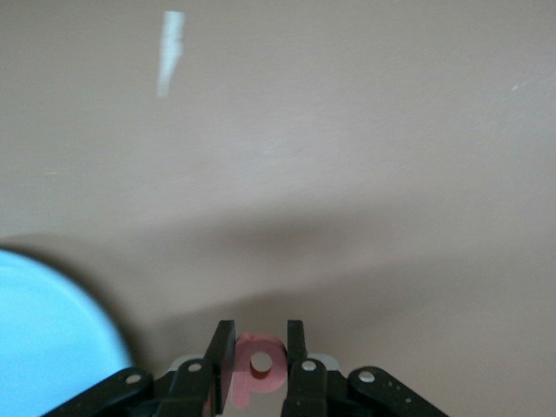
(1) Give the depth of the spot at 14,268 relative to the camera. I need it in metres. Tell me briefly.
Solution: 0.203 meters.
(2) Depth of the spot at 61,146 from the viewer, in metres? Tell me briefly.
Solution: Close to 0.216 meters.
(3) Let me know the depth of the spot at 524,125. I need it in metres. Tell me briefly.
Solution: Somewhere near 0.229 meters.
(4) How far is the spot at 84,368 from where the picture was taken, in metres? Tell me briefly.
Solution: It's about 0.216 meters away.
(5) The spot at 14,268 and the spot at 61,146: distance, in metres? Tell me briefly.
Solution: Just about 0.080 meters.
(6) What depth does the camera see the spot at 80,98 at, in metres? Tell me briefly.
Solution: That's 0.215 meters.
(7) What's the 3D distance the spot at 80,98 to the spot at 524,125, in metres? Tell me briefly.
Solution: Just about 0.297 meters.
